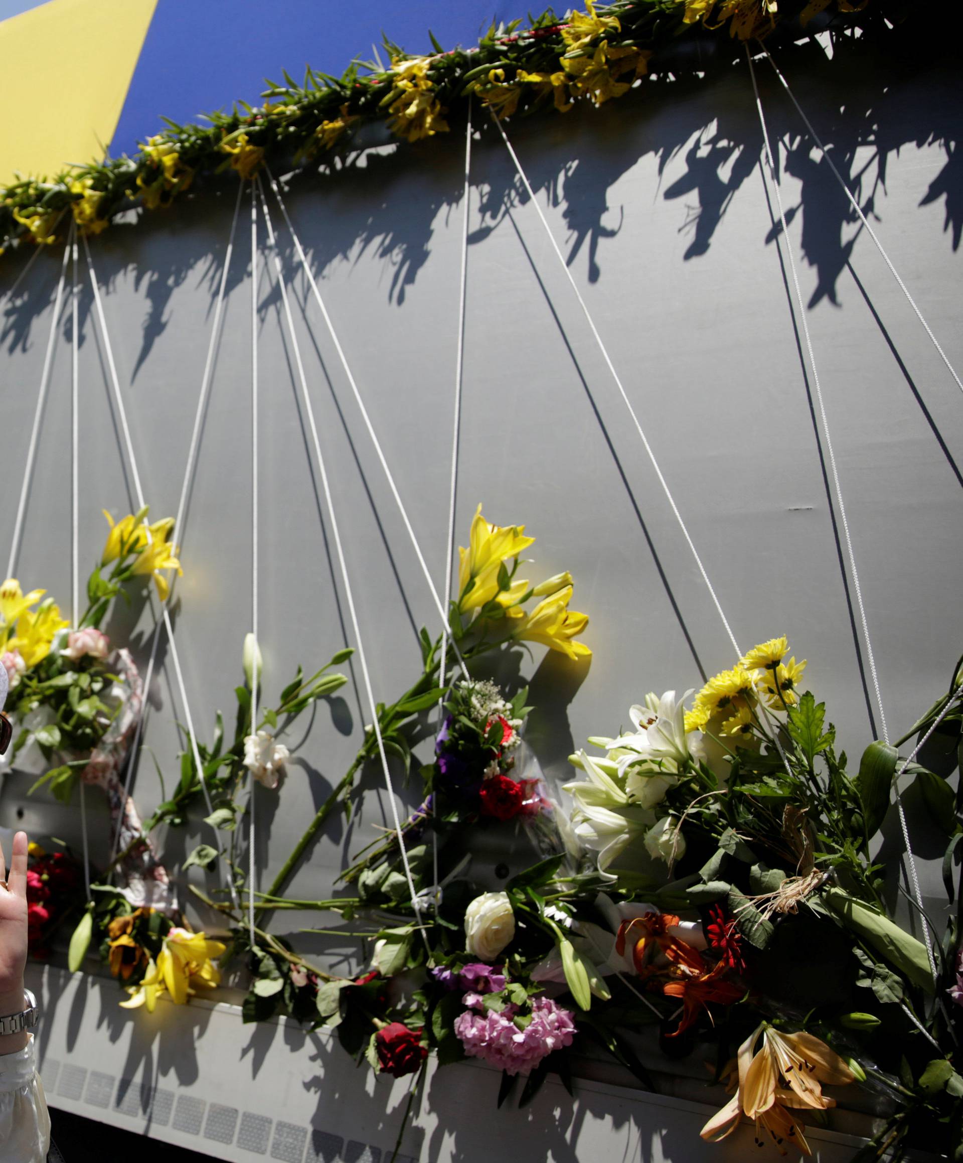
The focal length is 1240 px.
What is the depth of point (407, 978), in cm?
169.4
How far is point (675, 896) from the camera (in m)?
1.524
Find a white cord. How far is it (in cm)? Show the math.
Position in the image: (344, 568)
Edges: (263, 189), (426, 946)
Size in pixels = √((426 - 263)² + (946 - 189)²) = 774 px
Actual size ≈ 115.6 cm
Distance from the camera = focal length · actual size / size in pixels = 1240 · 115.6 / 774 = 185.2 cm
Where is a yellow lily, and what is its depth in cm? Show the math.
Position in the image: (779, 1085)
Edges: (709, 1141), (828, 1047)
Size in pixels = √((828 - 709)² + (1141 - 1047)²) = 152 px
Actual size ≈ 17.0 cm
Distance from the camera = focal length · actual size / size in pixels = 1240 · 17.0 / 152 = 138.7 cm
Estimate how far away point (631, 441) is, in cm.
179.6
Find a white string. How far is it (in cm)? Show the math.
Position in the image: (843, 512)
Edges: (746, 51), (934, 979)
Size in pixels = √((934 - 746)² + (979 - 51)²) = 947 px
Actual size ≈ 124.6 cm
Distance from the camera = focal length · actual size / size in pixels = 1240 · 124.6 / 947 = 163.2 cm
